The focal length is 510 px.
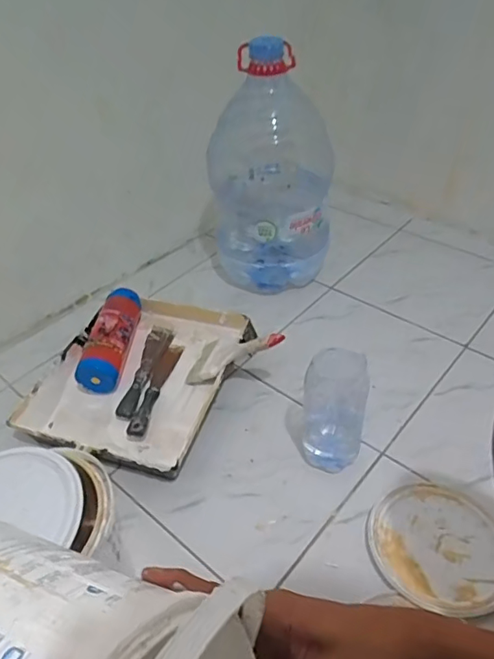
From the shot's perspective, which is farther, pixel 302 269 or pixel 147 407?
pixel 302 269

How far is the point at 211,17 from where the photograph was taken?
866 mm

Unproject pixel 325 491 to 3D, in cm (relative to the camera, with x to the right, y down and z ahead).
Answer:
(11.3, 23.2, 73.1)

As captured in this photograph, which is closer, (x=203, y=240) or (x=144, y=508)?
(x=144, y=508)

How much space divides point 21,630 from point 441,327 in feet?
2.87

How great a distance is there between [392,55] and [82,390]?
26.41 inches

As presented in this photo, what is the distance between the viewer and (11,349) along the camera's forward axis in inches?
37.68

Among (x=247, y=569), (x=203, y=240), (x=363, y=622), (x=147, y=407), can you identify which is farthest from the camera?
(x=203, y=240)

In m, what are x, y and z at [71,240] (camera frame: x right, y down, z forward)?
(-0.407, -0.205, 1.187)

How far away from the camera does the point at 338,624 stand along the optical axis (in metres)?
0.32

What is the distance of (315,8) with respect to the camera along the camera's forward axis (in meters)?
0.64

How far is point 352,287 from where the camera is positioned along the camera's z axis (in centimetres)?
104.7

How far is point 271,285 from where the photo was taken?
1.05 meters

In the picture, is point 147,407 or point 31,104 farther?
point 31,104

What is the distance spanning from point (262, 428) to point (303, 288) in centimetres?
35.0

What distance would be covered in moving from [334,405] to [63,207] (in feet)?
2.57

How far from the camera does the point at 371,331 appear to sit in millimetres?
959

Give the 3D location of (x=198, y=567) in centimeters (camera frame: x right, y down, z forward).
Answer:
(-6.3, 30.8, 66.2)

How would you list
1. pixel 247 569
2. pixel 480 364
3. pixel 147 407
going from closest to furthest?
pixel 247 569
pixel 147 407
pixel 480 364

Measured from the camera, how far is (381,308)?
101.4 centimetres

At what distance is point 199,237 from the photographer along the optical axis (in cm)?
119.5

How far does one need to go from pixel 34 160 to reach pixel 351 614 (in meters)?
1.06

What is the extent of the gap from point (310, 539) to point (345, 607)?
1.196ft
